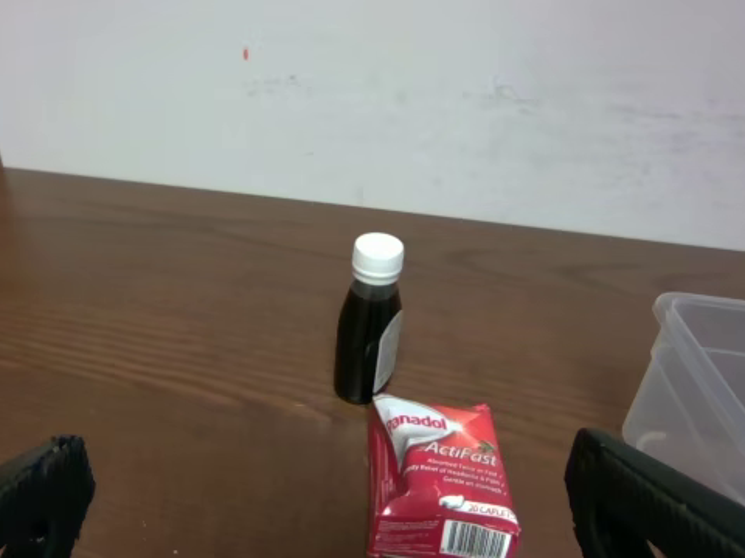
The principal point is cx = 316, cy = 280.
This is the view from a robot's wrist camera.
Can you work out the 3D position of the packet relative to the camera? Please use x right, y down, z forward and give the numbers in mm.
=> 58, 102, 239
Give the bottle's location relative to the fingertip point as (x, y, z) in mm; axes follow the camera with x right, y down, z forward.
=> 33, -9, 214
